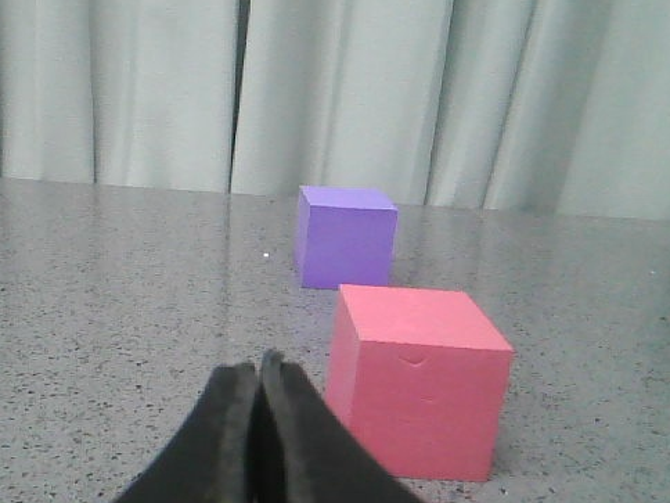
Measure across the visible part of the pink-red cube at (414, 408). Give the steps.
Real span ≈ 8.2 cm
Edge pixels: (407, 475), (429, 290)
Span in pixels = sqrt((429 - 407)^2 + (475 - 290)^2) = 186 px
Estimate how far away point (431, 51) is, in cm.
67.8
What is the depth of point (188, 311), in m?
0.422
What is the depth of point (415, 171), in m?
0.721
